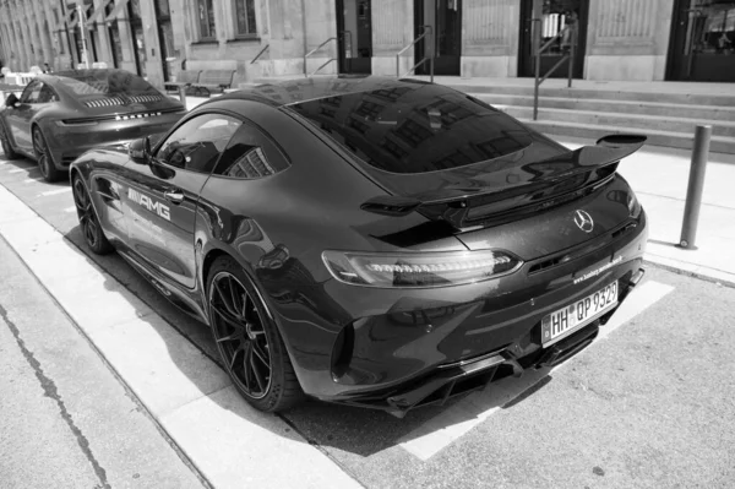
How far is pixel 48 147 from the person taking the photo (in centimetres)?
844

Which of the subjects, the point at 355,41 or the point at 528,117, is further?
the point at 355,41

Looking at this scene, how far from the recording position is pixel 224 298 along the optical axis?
3084 mm

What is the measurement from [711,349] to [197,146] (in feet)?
10.6

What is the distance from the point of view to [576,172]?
2.63 meters

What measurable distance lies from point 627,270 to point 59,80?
338 inches

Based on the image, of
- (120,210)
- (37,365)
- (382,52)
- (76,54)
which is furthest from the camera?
(76,54)

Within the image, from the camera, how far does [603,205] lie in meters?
2.86

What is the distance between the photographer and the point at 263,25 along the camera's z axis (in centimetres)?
2011

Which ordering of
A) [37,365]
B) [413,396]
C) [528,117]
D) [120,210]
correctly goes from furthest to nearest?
[528,117], [120,210], [37,365], [413,396]

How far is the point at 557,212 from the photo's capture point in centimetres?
262

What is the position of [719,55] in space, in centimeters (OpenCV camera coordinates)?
(634, -339, 1085)

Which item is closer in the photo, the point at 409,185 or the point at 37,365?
the point at 409,185

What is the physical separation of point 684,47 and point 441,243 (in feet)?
36.4

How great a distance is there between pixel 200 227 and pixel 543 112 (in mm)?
8672

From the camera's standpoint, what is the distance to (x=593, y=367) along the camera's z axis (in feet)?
10.8

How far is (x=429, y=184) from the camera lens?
263 centimetres

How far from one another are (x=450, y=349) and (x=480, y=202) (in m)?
0.59

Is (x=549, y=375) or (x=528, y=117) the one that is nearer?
(x=549, y=375)

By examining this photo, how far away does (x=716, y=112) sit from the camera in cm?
888

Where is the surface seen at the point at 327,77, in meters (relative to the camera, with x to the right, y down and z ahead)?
(-0.25, -1.06, 3.84)

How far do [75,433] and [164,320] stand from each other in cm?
128

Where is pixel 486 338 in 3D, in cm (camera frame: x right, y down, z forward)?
(48, 38, 241)
